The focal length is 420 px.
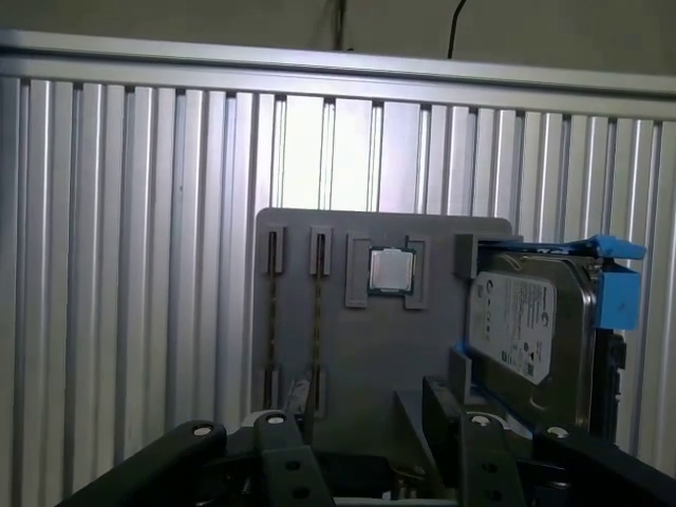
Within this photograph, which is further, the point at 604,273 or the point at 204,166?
the point at 204,166

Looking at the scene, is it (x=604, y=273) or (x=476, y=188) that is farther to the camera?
(x=476, y=188)

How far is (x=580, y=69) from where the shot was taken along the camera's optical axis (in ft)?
1.128

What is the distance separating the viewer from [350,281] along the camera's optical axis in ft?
1.062

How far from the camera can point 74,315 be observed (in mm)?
336

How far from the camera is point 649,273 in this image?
0.350m

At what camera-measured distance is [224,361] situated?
33.9 cm

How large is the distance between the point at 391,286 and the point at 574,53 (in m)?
0.248

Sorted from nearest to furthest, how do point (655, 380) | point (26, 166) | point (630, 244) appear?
point (630, 244)
point (26, 166)
point (655, 380)

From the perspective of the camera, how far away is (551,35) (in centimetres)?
34.2

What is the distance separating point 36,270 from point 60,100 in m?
0.137

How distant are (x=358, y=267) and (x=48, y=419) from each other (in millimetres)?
281

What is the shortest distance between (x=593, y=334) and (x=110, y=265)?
13.15 inches

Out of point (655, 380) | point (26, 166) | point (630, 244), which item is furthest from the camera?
point (655, 380)

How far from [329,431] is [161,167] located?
251mm

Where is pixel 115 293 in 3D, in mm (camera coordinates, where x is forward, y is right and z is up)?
(334, -180, -28)

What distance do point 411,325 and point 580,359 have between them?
0.150 m

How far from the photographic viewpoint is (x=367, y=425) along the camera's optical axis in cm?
33.7

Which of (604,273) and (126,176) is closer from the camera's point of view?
(604,273)

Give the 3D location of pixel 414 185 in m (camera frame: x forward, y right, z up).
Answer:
(0.339, 0.062, 0.059)

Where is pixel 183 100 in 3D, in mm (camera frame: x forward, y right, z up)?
(333, -125, 126)

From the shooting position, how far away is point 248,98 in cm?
33.3

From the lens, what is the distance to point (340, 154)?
0.336 metres
